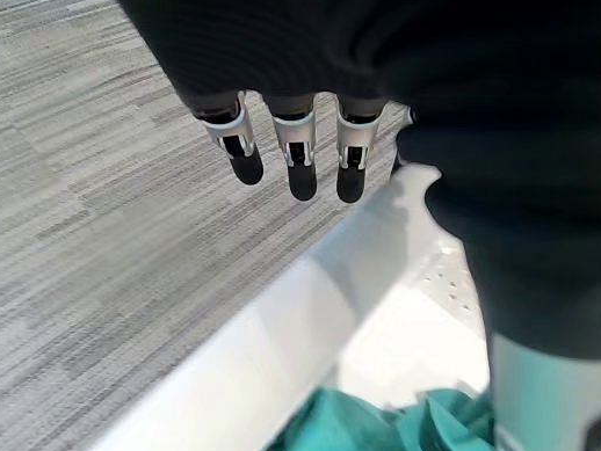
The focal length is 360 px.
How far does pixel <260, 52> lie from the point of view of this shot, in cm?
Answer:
7.3 cm.
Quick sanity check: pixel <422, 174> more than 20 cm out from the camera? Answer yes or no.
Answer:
No.
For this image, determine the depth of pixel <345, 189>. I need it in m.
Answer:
0.175 m.
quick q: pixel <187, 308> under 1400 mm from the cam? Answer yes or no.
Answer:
Yes.
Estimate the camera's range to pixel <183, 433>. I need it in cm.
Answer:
8.4 cm.
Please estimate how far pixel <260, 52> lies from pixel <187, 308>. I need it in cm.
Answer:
57.1 cm.
